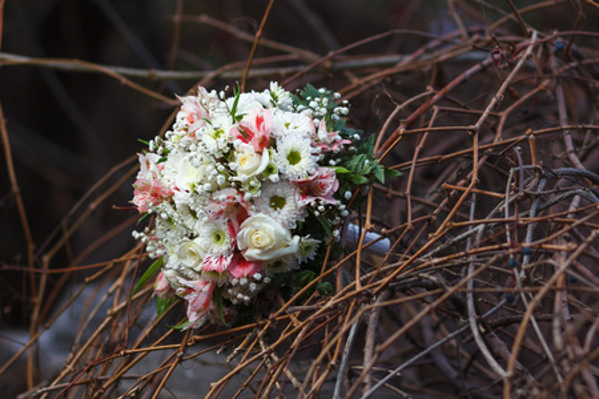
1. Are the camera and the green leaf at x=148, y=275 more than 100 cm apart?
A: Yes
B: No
B
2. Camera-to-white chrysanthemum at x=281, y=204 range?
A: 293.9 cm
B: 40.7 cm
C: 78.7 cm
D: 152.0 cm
C
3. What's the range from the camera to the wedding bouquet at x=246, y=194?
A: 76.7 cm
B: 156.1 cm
A
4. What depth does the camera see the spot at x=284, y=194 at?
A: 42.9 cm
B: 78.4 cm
B
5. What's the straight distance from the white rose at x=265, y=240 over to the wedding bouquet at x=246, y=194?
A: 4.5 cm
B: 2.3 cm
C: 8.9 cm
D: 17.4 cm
A
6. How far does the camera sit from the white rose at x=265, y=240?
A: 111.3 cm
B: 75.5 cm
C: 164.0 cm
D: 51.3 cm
B
